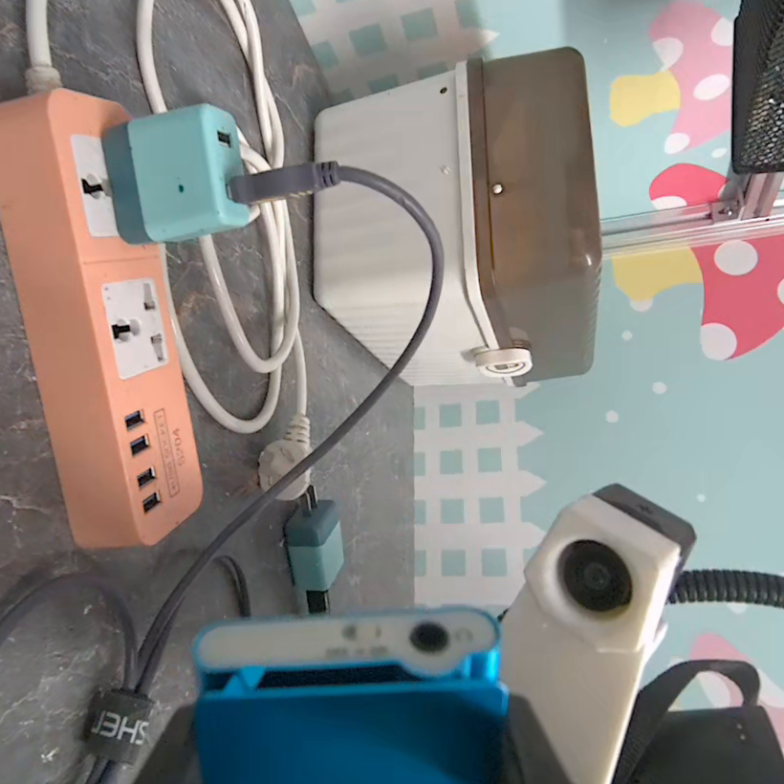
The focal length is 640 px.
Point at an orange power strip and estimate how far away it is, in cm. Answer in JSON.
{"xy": [99, 315], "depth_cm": 22.9}
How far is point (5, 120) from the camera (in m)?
0.219
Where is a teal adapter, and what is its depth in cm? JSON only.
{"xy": [170, 156], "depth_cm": 22.9}
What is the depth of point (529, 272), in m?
0.452
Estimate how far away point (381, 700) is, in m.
0.080
